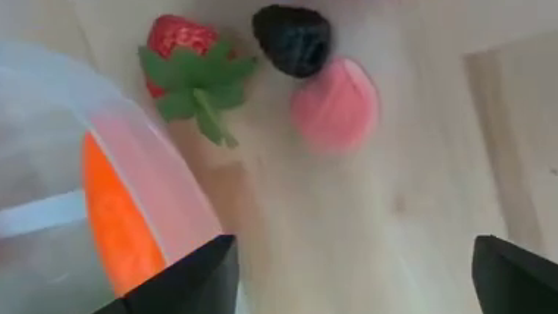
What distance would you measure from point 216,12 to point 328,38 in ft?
0.150

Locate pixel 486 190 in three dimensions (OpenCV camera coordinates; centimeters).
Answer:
(7.5, 1.2, 16.7)

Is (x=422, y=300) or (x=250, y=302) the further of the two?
(x=250, y=302)

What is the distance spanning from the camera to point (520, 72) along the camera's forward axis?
0.155 metres

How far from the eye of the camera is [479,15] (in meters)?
0.154

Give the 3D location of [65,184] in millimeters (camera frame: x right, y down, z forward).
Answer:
(-89, 12, 210)

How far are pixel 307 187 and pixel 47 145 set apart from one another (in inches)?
4.36

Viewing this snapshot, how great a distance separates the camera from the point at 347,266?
188 mm

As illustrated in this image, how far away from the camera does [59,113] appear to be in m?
0.204

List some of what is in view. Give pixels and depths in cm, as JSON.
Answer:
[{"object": "strawberry", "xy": [190, 59], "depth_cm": 15.5}]

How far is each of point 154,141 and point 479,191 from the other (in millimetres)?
113

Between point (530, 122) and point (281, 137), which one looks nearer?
point (530, 122)

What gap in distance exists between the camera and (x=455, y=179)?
0.169m

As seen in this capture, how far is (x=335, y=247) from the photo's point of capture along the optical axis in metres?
0.187

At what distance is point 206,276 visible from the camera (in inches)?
3.27

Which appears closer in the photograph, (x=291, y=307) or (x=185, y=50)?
(x=185, y=50)

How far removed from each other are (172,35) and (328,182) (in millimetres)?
75

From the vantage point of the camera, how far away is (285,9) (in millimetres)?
159
